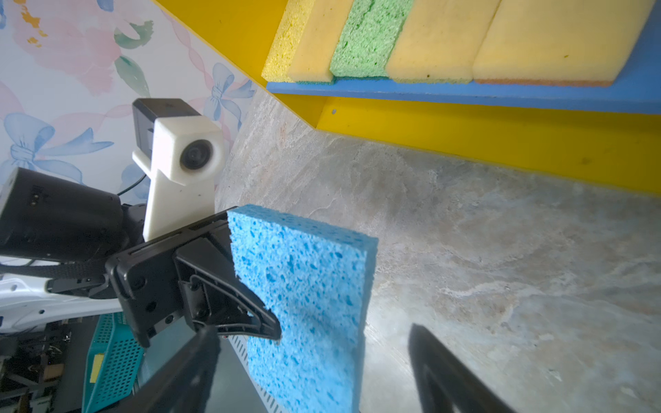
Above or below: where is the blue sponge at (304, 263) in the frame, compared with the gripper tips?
above
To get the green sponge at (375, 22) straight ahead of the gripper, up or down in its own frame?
up
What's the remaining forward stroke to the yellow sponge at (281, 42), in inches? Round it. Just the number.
13
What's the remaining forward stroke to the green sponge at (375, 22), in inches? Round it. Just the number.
9
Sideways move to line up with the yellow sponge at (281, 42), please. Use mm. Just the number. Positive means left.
42
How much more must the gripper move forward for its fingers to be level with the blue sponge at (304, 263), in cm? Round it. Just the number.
2
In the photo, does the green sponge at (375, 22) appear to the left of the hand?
no
